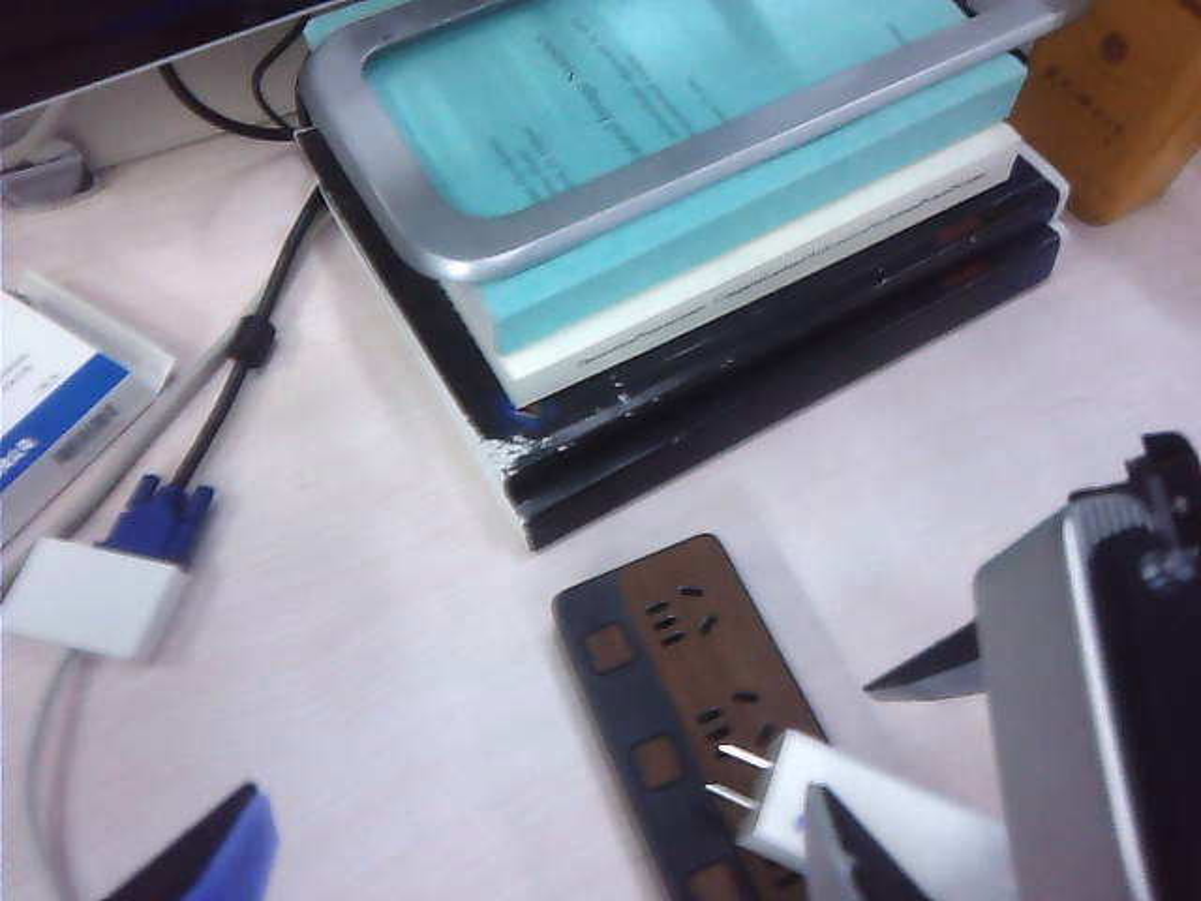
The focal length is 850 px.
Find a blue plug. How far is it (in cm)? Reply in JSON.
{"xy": [160, 524], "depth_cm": 34.7}
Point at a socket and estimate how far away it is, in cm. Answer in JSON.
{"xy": [682, 671], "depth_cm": 30.2}
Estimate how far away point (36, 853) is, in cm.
30.2
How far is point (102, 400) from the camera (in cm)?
36.6
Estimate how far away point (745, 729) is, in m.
0.293
